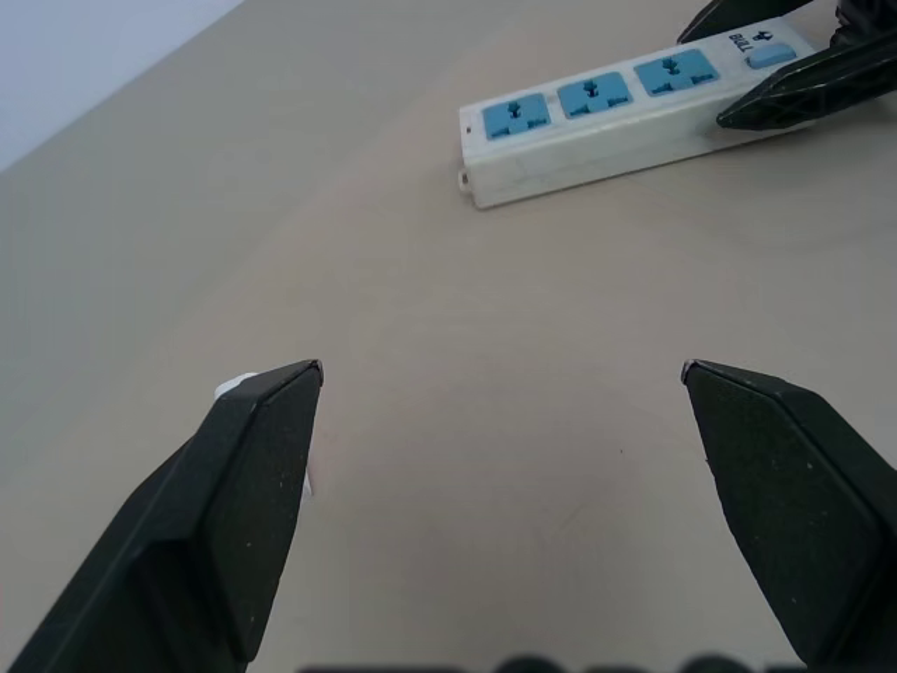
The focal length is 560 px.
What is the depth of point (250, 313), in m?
0.306
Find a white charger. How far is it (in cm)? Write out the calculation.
Location: (639, 112)
Opposite edges: (463, 160), (764, 79)
Size in the image = √((764 - 463)² + (160 - 79)²) = 312 px
Actual size ≈ 14.0 cm
Depth = focal length × actual size / size in the image = 560 × 14.0 / 312 = 25.1 cm
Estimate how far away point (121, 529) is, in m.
0.059
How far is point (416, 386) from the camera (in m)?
0.243
